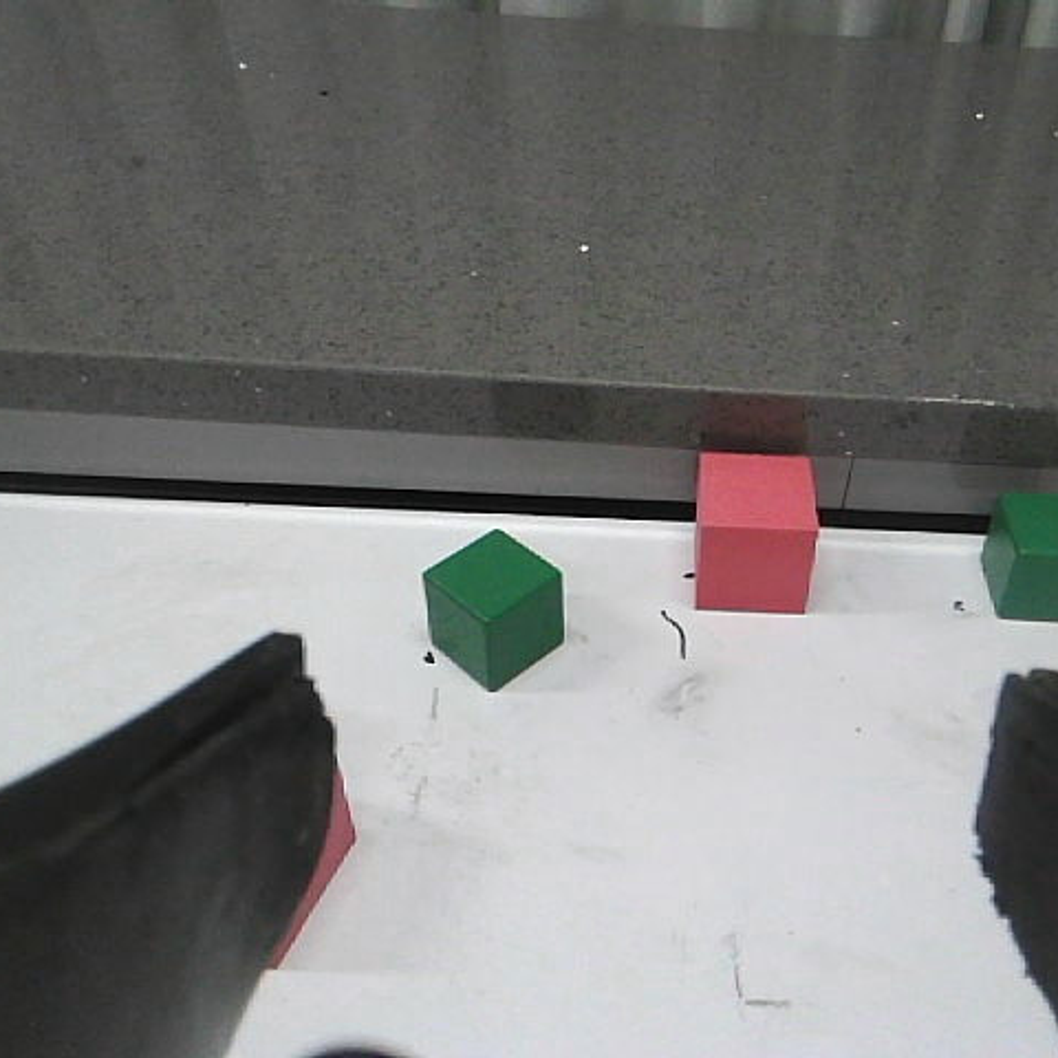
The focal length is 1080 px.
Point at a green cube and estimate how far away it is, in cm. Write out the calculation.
Position in the image: (494, 594)
Endpoints: (438, 646), (551, 565)
Apparent span = sqrt((551 - 438)**2 + (646 - 565)**2) = 139 px
Physical span ~ 7.0 cm
Depth = focal length * physical span / apparent span = 1080 * 7.0 / 139 = 54.4 cm
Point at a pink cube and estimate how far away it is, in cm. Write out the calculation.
Position in the image: (754, 545)
Endpoints: (757, 457), (757, 609)
Apparent span = 609 - 457 = 152 px
Physical span ~ 8.0 cm
Depth = focal length * physical span / apparent span = 1080 * 8.0 / 152 = 56.8 cm
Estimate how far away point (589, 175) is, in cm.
77.0
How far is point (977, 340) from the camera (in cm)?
61.8
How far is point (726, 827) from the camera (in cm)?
46.9
